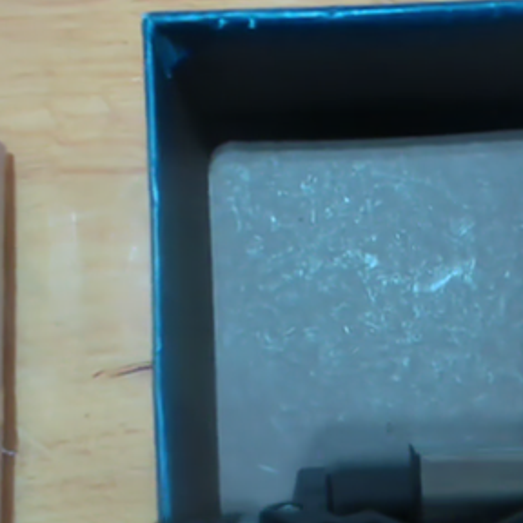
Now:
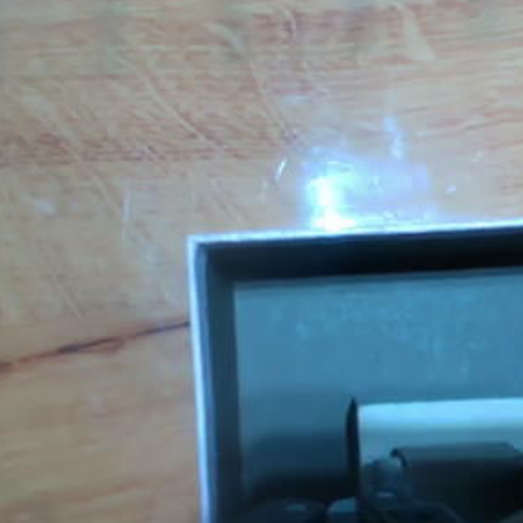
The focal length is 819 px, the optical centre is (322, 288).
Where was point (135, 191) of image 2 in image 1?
out of view
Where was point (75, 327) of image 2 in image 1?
out of view
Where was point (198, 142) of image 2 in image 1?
out of view
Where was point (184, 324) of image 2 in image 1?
out of view
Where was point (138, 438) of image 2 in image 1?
out of view
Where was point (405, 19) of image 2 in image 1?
out of view
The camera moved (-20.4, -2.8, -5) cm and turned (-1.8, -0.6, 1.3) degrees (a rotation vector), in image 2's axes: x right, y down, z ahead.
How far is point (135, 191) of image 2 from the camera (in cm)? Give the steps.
Match in image 1: out of view, so can't triangulate
Depth by eye ≈ 29.5 cm
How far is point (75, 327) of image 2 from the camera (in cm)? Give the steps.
Match in image 1: out of view, so can't triangulate
Depth by eye ≈ 29.2 cm
